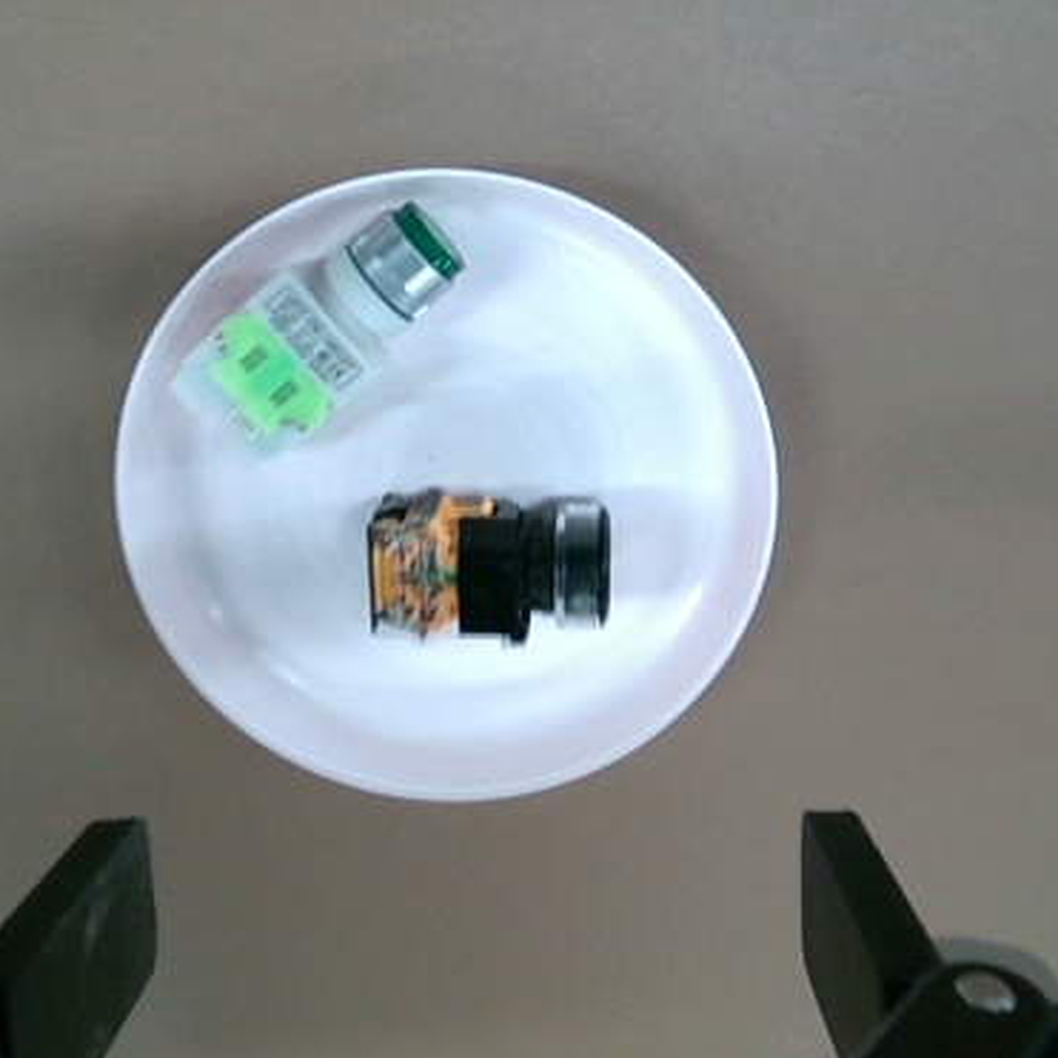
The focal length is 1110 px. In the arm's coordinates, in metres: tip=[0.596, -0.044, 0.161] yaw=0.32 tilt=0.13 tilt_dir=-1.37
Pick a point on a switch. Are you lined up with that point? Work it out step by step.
Switch: at (486, 563)
Going straight down, the gripper lands at: (510, 519)
Error right in the image ≈ -0.007 m
Error up in the image ≈ -0.011 m
Image right, in the arm's axes = (cos(yaw), sin(yaw)) = (cos(0.32), sin(0.32)) = (0.949, 0.315)
Image up, in the arm's axes = (-sin(yaw), cos(yaw)) = (-0.315, 0.949)
Move = error right × image right + error up × image up = -0.007 × (0.949, 0.315) + (-0.011) × (-0.315, 0.949) = (-0.003, -0.013) m
Goal = tip + move = (0.596, -0.044) + (-0.003, -0.013) = (0.593, -0.057) m
Distance to move = √((-0.003)² + (-0.013)²) = 0.013 m
Lined up (within 0.02 m)? 0.013 < 0.02, so yes
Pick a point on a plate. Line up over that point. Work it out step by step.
Plate: at (717, 600)
Going straight down, the gripper lands at: (510, 519)
Error right in the image ≈ 0.059 m
Error up in the image ≈ -0.029 m
Image right, in the arm's axes = (cos(yaw), sin(yaw)) = (cos(0.32), sin(0.32)) = (0.949, 0.315)
Image up, in the arm's axes = (-sin(yaw), cos(yaw)) = (-0.315, 0.949)
Move = error right × image right + error up × image up = 0.059 × (0.949, 0.315) + (-0.029) × (-0.315, 0.949) = (0.065, -0.009) m
Goal = tip + move = (0.596, -0.044) + (0.065, -0.009) = (0.661, -0.053) m
Distance to move = √(0.065² + (-0.009)²) = 0.066 m
Lined up before moving (within 0.02 m)? 0.066 ≥ 0.02, so no
